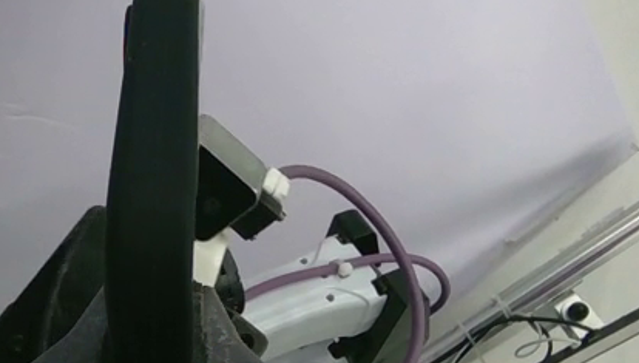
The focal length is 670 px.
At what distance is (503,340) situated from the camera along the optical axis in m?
0.92

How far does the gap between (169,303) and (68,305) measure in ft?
0.56

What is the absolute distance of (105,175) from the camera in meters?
0.76

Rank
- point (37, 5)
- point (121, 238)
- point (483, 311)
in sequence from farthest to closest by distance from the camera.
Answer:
point (483, 311) → point (37, 5) → point (121, 238)

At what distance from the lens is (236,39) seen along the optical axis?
779 mm

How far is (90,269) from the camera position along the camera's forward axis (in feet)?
0.80

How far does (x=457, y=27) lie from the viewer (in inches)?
34.50

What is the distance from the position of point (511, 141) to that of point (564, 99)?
0.09m

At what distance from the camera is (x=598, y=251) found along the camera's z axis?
929 mm

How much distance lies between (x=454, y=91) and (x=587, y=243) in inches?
10.40

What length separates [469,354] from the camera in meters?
0.91

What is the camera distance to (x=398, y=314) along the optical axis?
485mm

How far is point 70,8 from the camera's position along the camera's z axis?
717 mm

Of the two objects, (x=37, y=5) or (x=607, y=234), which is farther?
(x=607, y=234)

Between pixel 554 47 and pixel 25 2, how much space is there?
0.67 metres

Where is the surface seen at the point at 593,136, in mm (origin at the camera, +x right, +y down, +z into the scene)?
(369, -60, 1004)

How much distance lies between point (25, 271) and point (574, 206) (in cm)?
76.8

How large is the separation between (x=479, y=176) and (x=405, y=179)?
0.357 feet

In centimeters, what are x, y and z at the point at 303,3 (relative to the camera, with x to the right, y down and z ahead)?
(-2.2, -20.6, 79.7)

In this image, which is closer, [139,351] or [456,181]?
[139,351]

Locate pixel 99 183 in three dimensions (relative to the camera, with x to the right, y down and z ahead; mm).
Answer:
(-260, 1, 760)

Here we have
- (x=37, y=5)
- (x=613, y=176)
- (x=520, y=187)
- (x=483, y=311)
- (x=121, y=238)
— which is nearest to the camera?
(x=121, y=238)
